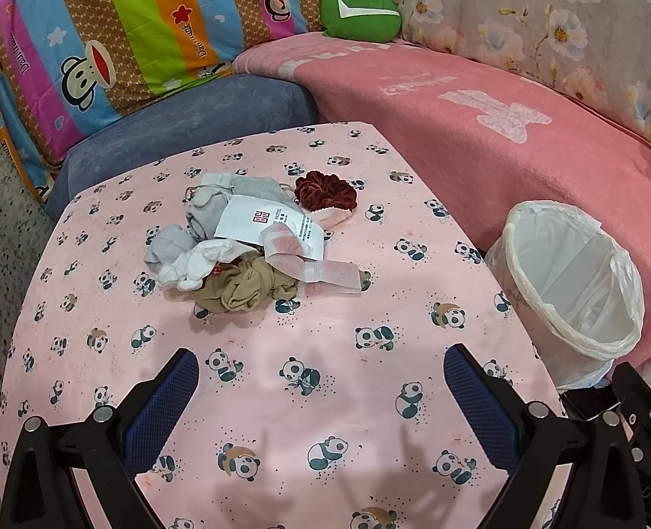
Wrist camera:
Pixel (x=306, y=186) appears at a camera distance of 356mm.
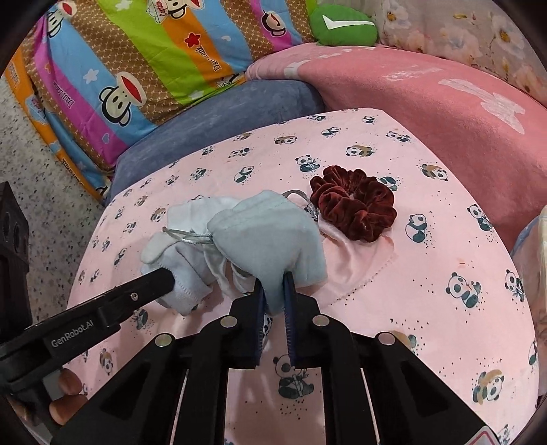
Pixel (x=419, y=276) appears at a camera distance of 132mm.
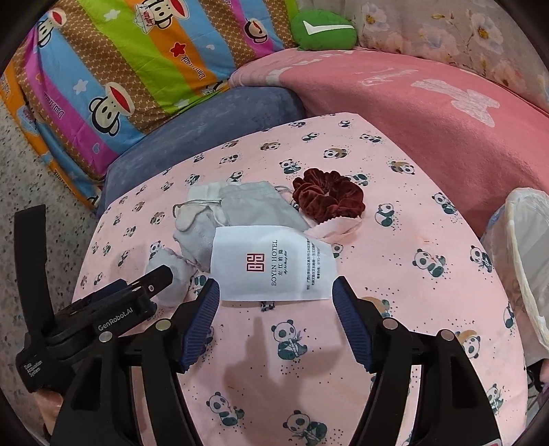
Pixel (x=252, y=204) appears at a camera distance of 214mm.
